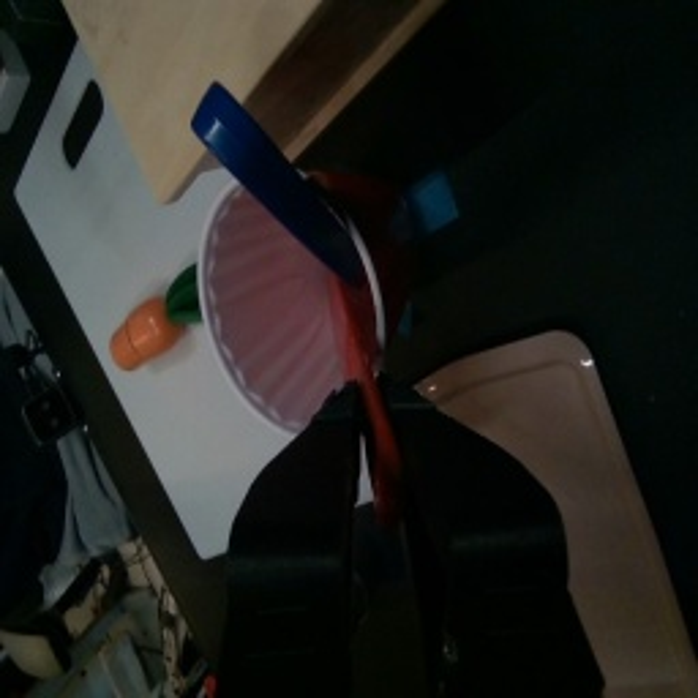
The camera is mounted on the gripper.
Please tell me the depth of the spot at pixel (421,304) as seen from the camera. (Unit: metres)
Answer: I'd estimate 0.259 m.
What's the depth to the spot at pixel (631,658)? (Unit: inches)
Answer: Maybe 9.9 in.
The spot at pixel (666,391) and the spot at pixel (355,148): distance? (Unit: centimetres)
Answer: Around 19.1 cm.
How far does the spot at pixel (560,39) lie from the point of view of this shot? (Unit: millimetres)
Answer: I'd estimate 194 mm.
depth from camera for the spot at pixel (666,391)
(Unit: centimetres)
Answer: Somewhere near 21.3 cm.
